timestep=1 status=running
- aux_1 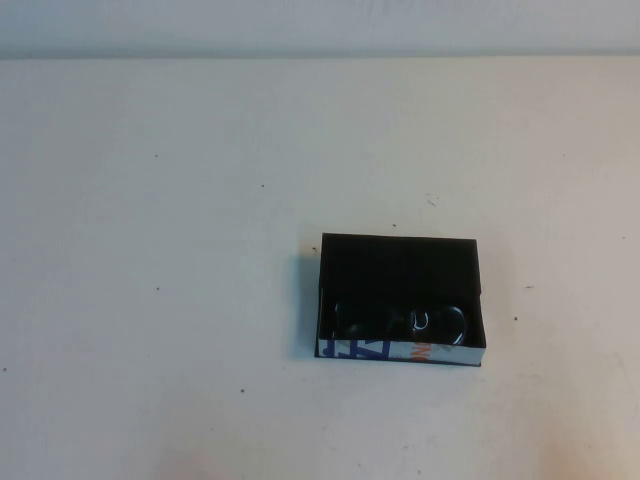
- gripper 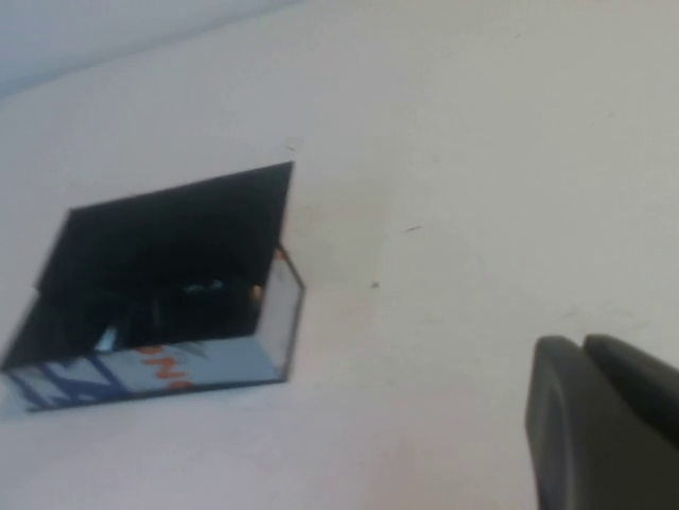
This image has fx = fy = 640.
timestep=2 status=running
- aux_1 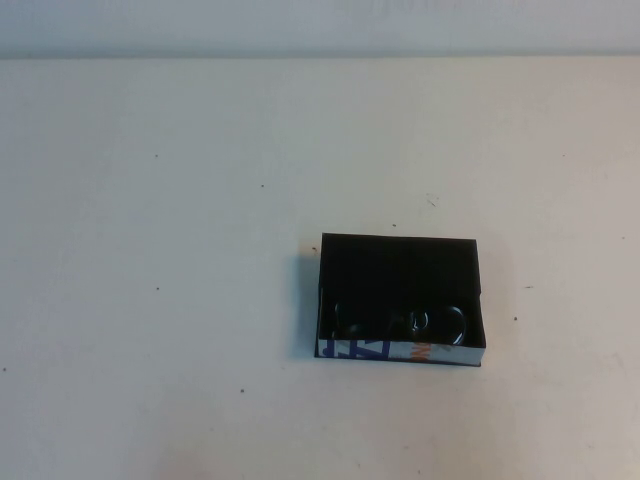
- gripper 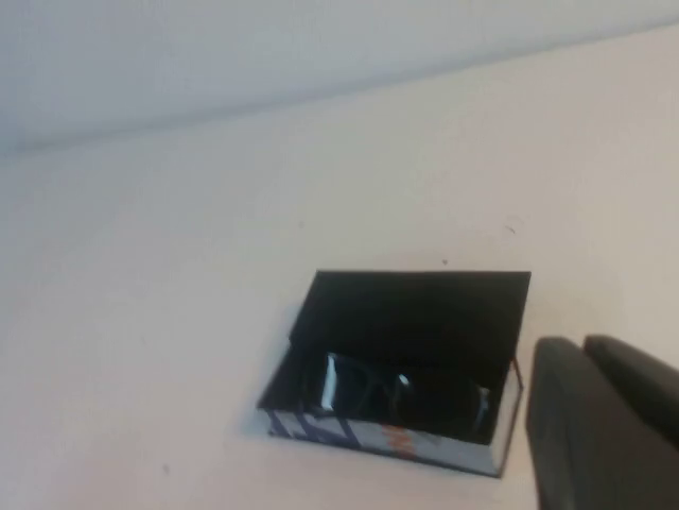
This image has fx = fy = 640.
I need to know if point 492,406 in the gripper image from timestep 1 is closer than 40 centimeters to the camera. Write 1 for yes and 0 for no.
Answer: 1
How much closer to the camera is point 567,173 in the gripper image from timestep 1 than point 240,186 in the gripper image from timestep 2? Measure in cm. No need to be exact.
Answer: 37
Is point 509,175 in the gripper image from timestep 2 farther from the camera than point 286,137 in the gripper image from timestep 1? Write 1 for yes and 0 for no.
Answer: 1
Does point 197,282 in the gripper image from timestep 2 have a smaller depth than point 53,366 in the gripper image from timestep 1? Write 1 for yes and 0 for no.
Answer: 0
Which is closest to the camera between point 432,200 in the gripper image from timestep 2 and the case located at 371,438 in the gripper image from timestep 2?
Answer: case located at 371,438 in the gripper image from timestep 2
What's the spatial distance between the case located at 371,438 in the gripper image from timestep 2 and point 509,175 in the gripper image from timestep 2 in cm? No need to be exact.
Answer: 29
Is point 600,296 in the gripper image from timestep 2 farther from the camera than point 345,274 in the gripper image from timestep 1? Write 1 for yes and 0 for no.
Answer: 1
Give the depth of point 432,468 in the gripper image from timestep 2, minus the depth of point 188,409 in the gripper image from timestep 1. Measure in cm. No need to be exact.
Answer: 7
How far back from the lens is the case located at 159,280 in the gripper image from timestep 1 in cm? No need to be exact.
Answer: 36
